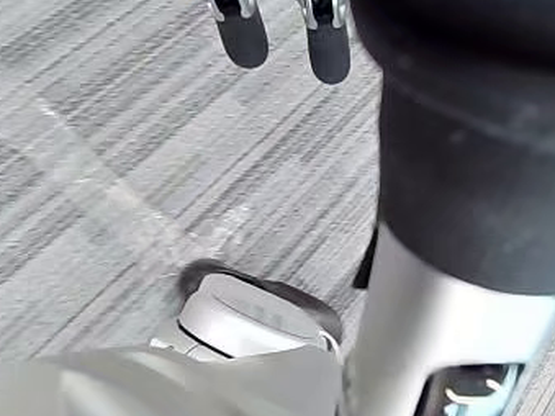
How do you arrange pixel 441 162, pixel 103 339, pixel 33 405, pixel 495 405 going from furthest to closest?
1. pixel 103 339
2. pixel 33 405
3. pixel 495 405
4. pixel 441 162

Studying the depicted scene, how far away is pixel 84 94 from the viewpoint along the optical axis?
571 mm

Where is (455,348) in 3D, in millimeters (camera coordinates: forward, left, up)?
(68, -25, -20)

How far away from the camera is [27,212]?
55.4 cm

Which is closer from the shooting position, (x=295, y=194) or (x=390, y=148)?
(x=390, y=148)

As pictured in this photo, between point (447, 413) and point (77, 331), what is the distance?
528 mm

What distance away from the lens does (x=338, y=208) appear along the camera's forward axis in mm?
600

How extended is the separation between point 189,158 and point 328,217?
17.1 cm

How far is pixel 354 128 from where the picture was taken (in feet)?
2.005

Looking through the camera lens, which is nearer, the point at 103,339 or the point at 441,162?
the point at 441,162

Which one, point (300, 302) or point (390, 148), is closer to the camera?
point (390, 148)

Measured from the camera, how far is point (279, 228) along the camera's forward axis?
1.915ft

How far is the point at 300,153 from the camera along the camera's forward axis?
59.5 cm

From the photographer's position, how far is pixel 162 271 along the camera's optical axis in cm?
56.2

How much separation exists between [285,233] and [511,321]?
0.522 m

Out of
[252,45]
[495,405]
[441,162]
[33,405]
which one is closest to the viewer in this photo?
[441,162]

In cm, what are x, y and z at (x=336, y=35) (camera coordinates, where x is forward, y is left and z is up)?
(18.5, -2.2, 6.6)

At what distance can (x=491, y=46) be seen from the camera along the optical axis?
4.4cm

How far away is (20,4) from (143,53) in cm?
12.4

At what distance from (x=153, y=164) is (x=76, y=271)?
0.128 meters

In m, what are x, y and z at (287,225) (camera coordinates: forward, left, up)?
(0.586, -0.013, -0.018)

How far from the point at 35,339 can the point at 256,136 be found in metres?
0.293

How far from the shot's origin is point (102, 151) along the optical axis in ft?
1.861
